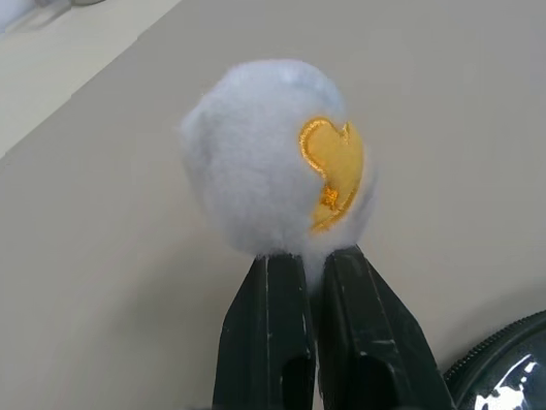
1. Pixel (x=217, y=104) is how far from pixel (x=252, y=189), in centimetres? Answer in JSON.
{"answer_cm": 2.1}
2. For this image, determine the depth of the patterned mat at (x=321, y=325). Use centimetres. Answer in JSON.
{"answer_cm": null}
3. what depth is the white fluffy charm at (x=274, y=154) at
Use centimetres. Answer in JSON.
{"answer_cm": 7.9}
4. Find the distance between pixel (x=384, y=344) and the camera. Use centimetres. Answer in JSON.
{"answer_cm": 6.3}
